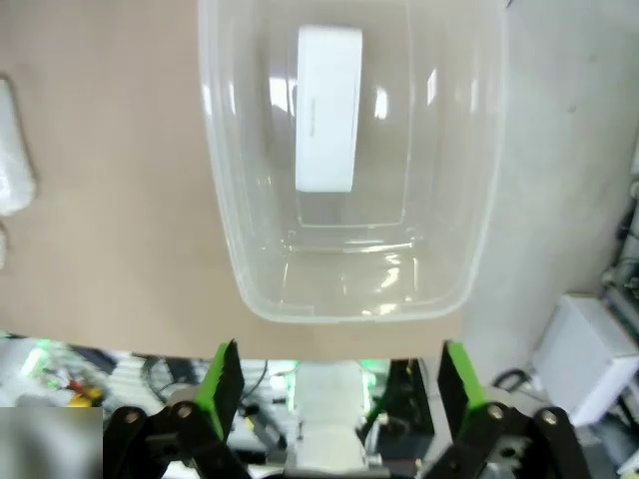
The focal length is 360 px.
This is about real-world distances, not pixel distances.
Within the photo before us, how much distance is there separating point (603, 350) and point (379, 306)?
58.96 inches

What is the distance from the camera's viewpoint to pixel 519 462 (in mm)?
85

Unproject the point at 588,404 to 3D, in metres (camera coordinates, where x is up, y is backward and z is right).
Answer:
(-0.729, -1.253, 1.223)

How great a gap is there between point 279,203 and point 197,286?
0.522ft

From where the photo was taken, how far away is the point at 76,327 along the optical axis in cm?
48.1

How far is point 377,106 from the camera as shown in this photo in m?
0.329

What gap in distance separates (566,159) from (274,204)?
4.353 ft

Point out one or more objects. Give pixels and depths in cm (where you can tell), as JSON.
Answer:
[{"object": "clear tub", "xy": [232, 254]}, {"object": "bare clock", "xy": [327, 104], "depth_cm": 26.1}]

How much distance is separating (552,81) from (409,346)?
3.809 feet

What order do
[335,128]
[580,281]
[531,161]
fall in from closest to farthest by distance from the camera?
[335,128]
[531,161]
[580,281]

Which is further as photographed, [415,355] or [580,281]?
[580,281]

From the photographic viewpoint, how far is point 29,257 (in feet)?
1.360

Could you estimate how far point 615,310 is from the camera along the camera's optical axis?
1409 millimetres

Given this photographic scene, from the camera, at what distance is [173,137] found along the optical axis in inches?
13.48

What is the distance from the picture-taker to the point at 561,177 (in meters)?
1.226

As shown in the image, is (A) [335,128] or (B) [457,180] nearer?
(A) [335,128]

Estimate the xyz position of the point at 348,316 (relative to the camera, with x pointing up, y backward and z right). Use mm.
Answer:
(-62, -322, 22)

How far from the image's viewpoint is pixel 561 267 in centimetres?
144.8
